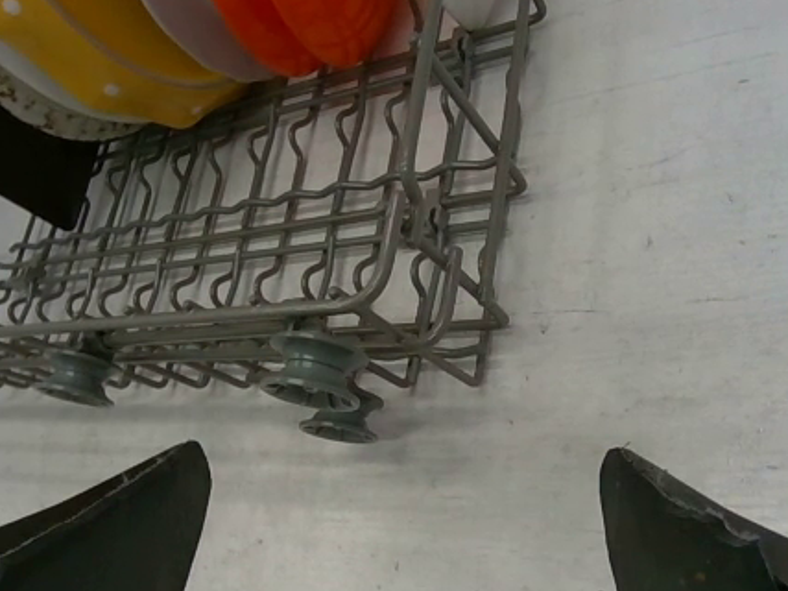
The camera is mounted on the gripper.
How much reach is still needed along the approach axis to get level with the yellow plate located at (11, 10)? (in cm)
21.3 cm
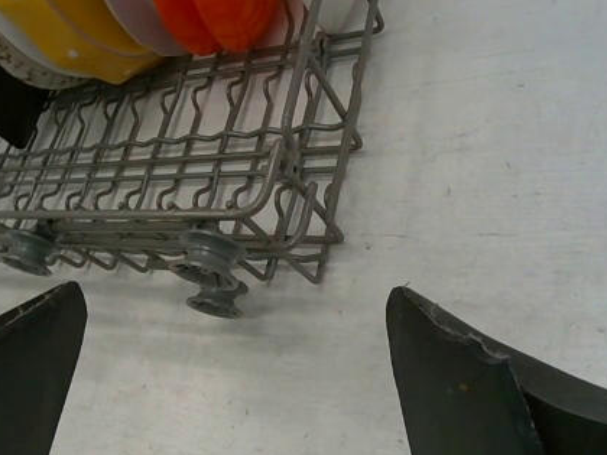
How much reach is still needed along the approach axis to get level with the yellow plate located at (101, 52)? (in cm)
24.4 cm
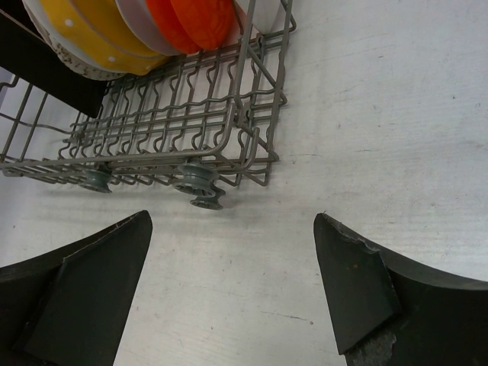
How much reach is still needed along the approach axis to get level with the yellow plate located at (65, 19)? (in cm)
21.2 cm
